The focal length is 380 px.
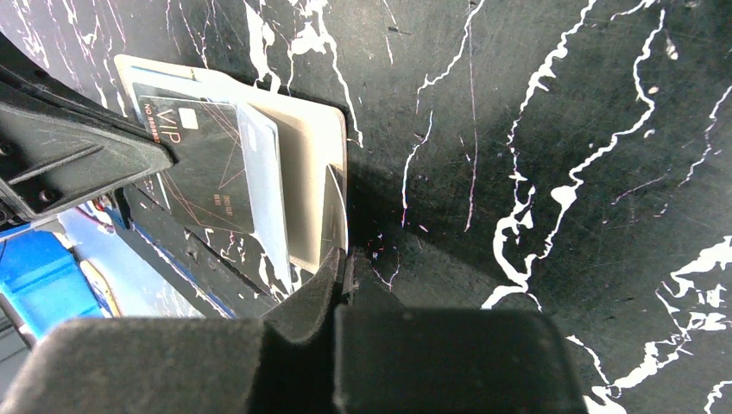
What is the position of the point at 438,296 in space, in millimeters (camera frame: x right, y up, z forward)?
(33, -39, 171)

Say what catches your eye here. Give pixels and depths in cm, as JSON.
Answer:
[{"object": "black card", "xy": [208, 164], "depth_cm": 21.2}]

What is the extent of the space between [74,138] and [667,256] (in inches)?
10.24

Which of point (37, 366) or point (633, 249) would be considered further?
point (633, 249)

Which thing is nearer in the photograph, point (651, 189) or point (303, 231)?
point (651, 189)

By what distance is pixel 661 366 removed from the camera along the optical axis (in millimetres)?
122

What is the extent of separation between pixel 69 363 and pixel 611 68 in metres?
0.12

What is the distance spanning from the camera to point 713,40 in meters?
0.08

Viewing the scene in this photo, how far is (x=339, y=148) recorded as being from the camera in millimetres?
165

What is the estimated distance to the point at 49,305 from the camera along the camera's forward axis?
2.405 feet

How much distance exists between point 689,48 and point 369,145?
0.10m

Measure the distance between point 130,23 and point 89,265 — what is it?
25.56 inches

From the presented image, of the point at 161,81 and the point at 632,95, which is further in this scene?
the point at 161,81

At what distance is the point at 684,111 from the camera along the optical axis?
91mm

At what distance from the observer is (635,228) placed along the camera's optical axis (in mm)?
109

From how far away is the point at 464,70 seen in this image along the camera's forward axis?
0.12m

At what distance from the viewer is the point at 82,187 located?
8.28 inches

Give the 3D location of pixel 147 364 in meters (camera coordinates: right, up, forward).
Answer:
(-0.018, -0.013, 0.031)
